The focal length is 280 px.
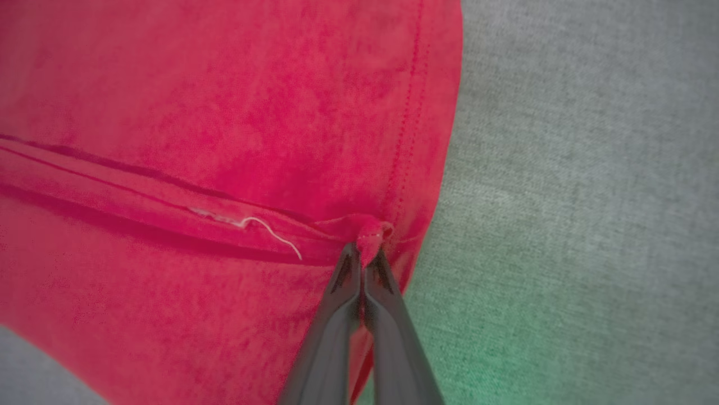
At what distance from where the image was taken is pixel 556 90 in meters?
0.103

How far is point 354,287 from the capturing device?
77 millimetres

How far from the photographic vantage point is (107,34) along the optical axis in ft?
0.384

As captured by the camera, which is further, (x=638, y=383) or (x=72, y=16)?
(x=72, y=16)

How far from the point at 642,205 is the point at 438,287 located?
0.078 meters

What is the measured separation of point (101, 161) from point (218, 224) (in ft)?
0.199

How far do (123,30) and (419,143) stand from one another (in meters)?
0.138

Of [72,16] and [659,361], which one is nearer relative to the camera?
[659,361]

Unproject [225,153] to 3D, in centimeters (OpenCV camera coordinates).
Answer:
(-5.1, -1.8, 10.5)

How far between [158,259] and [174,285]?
0.012 meters

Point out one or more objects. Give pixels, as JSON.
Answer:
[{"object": "loose white thread", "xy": [275, 235]}]

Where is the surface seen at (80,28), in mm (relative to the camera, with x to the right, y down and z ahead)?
(-128, -80, 119)

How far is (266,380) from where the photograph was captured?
98 mm

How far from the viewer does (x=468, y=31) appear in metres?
0.109

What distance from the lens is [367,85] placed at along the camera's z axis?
10.1cm

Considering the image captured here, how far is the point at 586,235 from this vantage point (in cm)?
9.5
